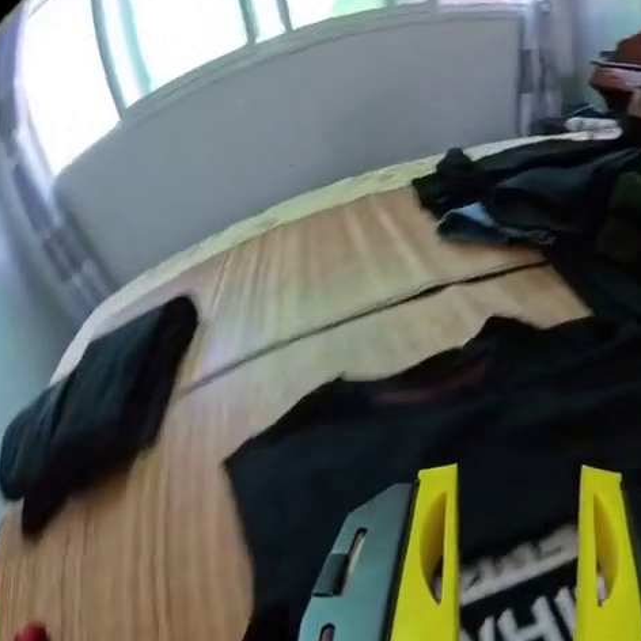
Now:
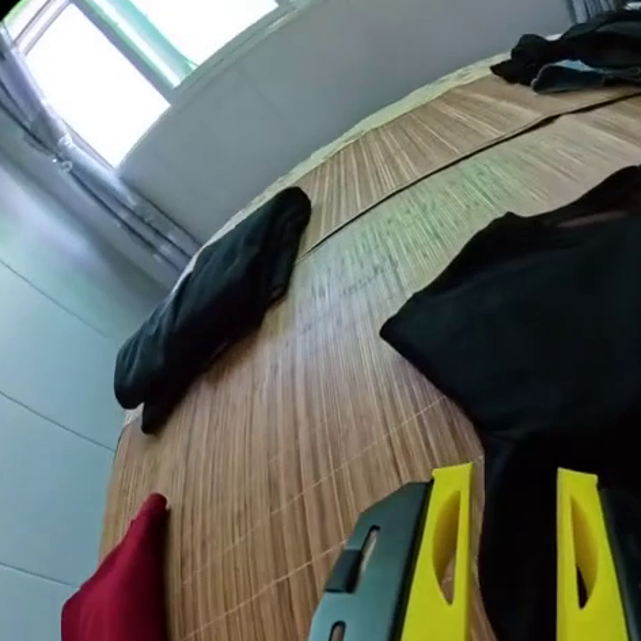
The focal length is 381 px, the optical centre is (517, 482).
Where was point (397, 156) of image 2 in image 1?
[287, 286]
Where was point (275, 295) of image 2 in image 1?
[145, 442]
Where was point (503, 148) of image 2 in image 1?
[381, 319]
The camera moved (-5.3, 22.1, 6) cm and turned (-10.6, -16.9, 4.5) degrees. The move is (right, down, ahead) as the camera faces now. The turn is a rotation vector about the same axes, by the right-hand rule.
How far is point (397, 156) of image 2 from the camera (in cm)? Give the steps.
Match in image 1: (287, 286)
Lens distortion: too large to triangulate
Depth ≈ 70.1 cm
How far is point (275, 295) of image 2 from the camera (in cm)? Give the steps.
Match in image 1: (145, 442)
Lens distortion: too large to triangulate
Depth ≈ 59.3 cm
